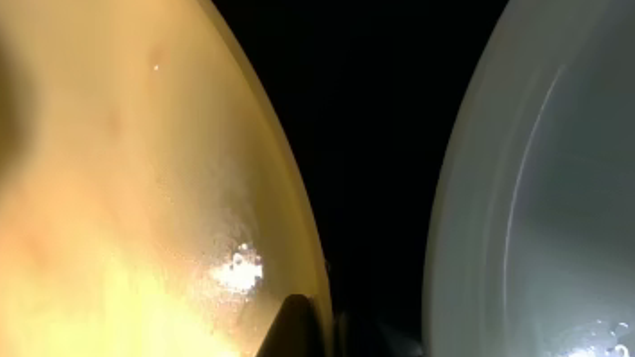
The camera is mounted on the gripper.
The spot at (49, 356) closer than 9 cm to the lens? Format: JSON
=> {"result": false}
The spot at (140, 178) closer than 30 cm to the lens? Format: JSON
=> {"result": true}
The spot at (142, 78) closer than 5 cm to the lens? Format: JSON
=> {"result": false}
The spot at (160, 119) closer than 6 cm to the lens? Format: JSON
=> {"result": false}
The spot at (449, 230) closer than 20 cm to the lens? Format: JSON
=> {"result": true}
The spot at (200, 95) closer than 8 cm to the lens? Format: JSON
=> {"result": false}
